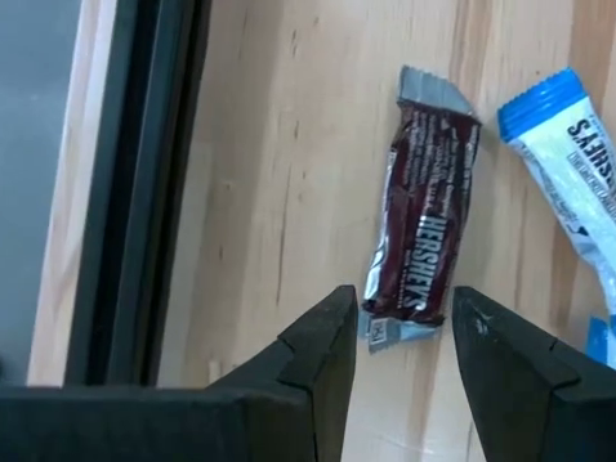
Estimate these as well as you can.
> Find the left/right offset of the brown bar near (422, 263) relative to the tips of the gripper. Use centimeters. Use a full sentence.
For the fingers to line up with the brown bar, the hand should shift 0.6 centimeters right.
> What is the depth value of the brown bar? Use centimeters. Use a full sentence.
The camera sees the brown bar at a depth of 13.3 centimeters.
